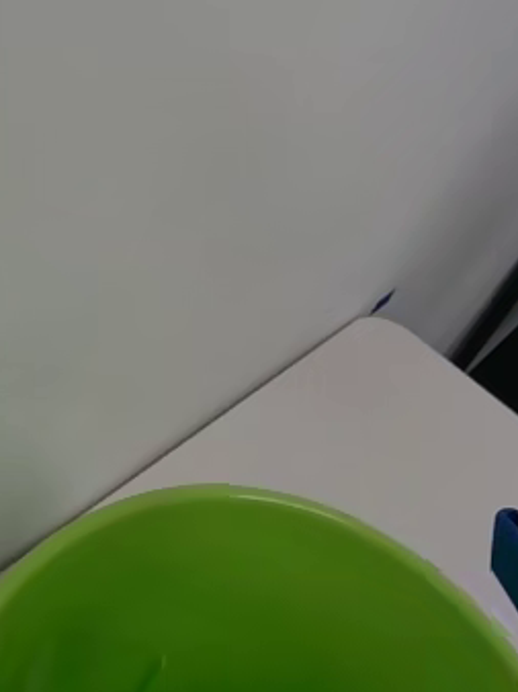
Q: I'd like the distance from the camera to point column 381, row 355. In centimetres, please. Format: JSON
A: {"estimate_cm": 66}
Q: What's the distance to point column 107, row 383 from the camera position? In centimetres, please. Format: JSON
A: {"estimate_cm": 39}
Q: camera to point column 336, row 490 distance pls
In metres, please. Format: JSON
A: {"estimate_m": 0.55}
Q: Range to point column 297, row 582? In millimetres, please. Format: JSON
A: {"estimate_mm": 263}
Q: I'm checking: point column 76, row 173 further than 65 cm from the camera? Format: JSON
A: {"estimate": false}
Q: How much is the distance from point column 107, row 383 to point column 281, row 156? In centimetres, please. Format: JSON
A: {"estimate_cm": 14}
